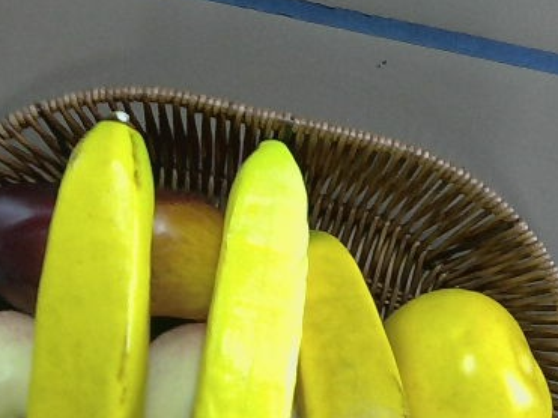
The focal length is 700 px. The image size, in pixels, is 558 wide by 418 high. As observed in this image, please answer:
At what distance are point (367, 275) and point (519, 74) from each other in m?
0.12

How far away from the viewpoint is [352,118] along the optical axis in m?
0.34

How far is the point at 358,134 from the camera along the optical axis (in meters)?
0.29

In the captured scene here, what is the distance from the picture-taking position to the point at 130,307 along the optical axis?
0.25m

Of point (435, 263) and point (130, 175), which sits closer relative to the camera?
point (130, 175)

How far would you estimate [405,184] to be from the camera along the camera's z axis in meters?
0.31

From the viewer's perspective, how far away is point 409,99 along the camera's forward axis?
1.110 feet

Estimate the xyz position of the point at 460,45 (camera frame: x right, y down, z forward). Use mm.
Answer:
(89, -80, 336)

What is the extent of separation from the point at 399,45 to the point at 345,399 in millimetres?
173

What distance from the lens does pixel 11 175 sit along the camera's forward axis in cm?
31.3

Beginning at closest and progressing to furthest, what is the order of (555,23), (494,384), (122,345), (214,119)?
(122,345) < (494,384) < (214,119) < (555,23)

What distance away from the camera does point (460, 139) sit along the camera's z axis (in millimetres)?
339

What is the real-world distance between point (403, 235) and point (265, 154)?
87 mm

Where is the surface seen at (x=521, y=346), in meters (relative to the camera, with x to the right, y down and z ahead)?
(0.099, 0.056, 0.289)

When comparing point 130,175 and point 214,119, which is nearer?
point 130,175

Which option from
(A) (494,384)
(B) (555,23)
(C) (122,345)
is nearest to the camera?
(C) (122,345)

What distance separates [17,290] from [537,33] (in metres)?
0.27

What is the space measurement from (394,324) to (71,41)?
0.20 meters

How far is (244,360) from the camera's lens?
24.1 cm

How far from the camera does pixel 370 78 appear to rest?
0.34 meters

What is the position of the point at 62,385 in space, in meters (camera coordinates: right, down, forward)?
(-0.074, 0.061, 0.242)

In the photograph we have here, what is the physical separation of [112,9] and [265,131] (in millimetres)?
107

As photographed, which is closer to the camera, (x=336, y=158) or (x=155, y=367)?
(x=155, y=367)
